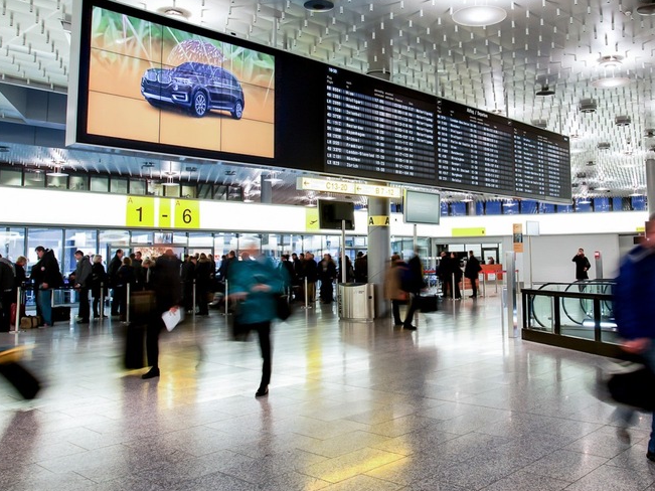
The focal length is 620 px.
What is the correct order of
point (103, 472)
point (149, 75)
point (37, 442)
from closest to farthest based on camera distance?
1. point (103, 472)
2. point (37, 442)
3. point (149, 75)

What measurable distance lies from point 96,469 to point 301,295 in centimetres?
1630

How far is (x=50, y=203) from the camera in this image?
17.5 meters

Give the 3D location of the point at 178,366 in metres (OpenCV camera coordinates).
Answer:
(-2.17, 1.77, 9.19)

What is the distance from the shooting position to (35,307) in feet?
52.7

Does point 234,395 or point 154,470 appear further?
point 234,395

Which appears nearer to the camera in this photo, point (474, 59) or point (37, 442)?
point (37, 442)

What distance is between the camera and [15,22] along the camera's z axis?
8822 mm

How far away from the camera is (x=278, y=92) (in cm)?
759

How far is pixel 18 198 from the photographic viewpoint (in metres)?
16.9

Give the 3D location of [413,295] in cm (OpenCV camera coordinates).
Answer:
(188, 107, 1341)

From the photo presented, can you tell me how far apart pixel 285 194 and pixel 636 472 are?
2714cm

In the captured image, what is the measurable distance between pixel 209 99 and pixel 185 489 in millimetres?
4264

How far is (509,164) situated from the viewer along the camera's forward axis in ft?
37.2

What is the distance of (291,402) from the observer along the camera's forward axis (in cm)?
665

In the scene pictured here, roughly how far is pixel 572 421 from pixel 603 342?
426 centimetres

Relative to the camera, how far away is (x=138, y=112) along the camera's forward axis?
20.6 feet

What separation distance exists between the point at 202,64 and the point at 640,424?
5.71 m

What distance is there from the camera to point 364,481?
13.8 feet

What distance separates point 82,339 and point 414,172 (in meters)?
7.77

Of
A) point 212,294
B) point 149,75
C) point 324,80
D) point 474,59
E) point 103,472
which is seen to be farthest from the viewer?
point 212,294

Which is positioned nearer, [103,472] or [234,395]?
[103,472]

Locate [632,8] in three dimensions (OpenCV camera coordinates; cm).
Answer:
(426, -331, 832)
